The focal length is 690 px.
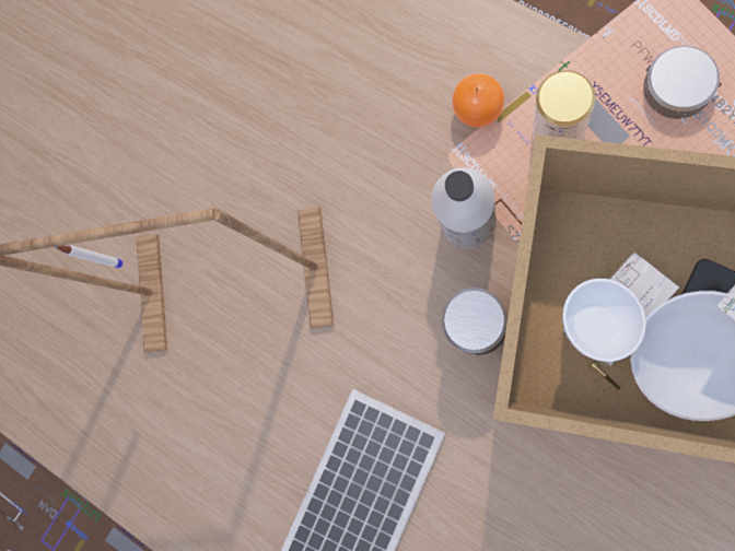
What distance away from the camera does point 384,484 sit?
33.81 inches

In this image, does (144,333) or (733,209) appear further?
(144,333)

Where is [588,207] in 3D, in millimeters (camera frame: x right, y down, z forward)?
(281, -87, 867)

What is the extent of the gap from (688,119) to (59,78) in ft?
2.910

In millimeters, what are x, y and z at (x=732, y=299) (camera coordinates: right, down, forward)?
(382, 25, 710)

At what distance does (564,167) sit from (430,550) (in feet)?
1.609

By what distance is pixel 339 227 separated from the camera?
0.933m

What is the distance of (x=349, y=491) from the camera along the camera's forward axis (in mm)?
866

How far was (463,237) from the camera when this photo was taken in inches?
32.16

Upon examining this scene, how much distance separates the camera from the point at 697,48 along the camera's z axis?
836 mm

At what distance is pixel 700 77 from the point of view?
2.720ft

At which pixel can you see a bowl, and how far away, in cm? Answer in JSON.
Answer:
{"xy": [604, 319], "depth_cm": 76.9}

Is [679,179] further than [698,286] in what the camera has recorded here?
No

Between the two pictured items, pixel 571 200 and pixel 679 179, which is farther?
pixel 571 200

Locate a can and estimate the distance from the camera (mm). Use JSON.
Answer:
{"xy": [475, 321], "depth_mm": 771}

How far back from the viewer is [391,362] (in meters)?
0.895

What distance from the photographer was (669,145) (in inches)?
33.84

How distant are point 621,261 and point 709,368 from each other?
162mm

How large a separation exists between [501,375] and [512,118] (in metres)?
0.375
